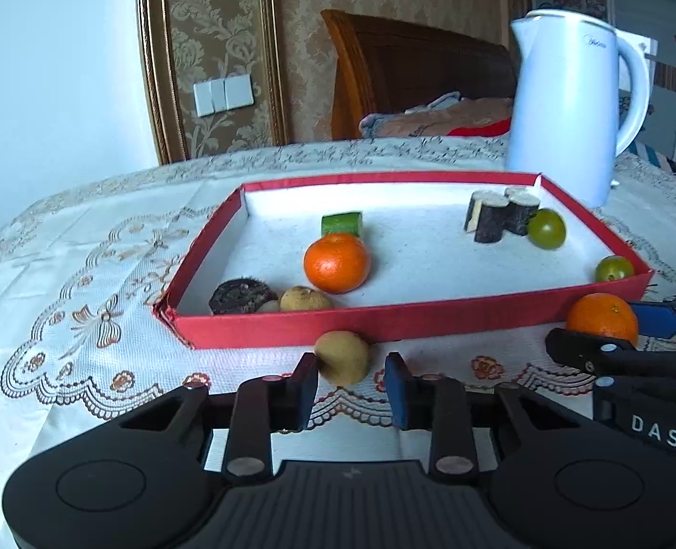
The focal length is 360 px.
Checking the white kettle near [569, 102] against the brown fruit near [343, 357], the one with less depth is the brown fruit.
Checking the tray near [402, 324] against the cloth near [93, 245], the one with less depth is the tray.
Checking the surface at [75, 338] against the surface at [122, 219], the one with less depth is the surface at [75, 338].
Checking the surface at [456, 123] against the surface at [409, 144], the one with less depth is the surface at [409, 144].
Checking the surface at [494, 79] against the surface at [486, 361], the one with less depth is the surface at [486, 361].
